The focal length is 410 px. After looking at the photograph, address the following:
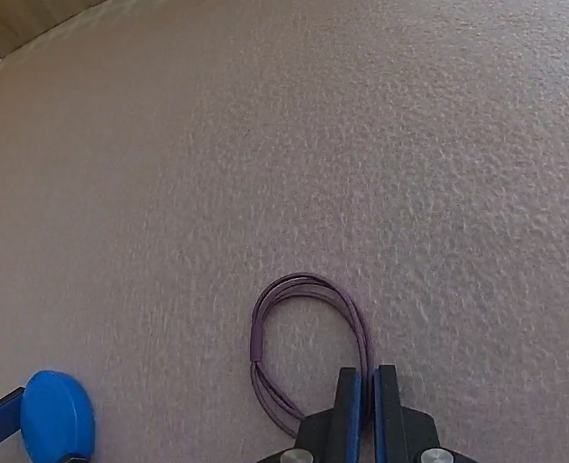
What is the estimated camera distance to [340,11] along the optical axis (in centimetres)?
20.3

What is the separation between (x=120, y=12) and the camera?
0.317 meters

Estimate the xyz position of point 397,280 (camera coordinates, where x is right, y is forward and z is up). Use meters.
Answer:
(0.038, 0.133, -0.016)

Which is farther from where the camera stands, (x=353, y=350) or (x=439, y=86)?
(x=439, y=86)

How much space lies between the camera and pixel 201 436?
0.136 m

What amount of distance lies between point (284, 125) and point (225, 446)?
0.438ft

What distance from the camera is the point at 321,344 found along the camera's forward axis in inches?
5.25

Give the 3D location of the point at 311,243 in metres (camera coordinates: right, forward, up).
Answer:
(0.010, 0.150, -0.004)

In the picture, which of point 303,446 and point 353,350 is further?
point 353,350

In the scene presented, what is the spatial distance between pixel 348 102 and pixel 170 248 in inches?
3.91

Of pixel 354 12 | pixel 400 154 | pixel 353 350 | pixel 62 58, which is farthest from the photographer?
pixel 62 58

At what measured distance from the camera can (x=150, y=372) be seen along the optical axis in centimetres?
15.4

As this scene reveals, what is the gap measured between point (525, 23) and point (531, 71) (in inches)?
1.49

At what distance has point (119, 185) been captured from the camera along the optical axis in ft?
0.675

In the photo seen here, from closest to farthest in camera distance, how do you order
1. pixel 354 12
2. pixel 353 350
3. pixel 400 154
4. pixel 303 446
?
pixel 303 446, pixel 353 350, pixel 400 154, pixel 354 12

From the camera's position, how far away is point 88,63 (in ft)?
0.959

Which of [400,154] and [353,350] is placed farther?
[400,154]

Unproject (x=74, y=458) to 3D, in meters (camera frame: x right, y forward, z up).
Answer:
(-0.090, 0.130, -0.085)

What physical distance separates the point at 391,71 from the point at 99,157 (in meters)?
0.168

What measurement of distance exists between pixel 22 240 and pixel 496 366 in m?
0.271

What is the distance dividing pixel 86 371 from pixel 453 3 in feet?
0.844

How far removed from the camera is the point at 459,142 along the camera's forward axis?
0.475 feet

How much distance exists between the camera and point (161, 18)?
27.6 cm
